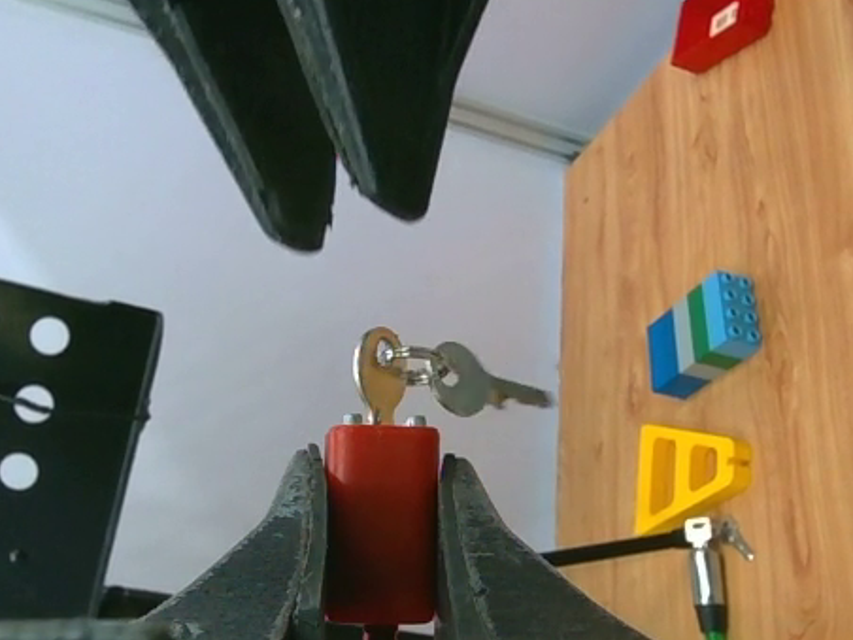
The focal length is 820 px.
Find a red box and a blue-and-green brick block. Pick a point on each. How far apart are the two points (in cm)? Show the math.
Red box: pixel (727, 14), depth ≈ 70.4 cm
Blue-and-green brick block: pixel (704, 336), depth ≈ 62.8 cm
Difference across the image ≈ 28.9 cm
Depth difference = 70.4 - 62.8 = 7.6 cm
Distance = sqrt(difference across the image^2 + depth difference^2) = sqrt(28.9^2 + 7.6^2) = 29.9 cm
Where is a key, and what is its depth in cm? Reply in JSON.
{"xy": [465, 384], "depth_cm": 15.0}
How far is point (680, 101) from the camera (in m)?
0.799
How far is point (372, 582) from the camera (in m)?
0.121
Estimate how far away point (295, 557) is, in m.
0.097
